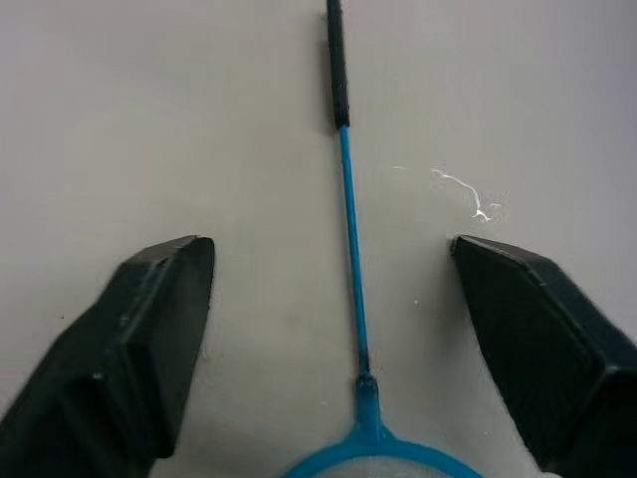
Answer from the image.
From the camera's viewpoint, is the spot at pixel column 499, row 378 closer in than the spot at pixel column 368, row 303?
yes
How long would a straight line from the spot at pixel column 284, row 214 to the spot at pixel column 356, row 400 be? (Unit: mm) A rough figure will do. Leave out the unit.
50
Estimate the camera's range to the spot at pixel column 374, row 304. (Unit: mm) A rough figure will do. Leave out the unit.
100
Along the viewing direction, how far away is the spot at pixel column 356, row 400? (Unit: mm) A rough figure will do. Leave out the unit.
94
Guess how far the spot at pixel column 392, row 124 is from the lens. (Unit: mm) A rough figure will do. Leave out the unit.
112
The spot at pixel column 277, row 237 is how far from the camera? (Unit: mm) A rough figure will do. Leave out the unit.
105
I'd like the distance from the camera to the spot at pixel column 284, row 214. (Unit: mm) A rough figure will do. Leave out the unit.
106
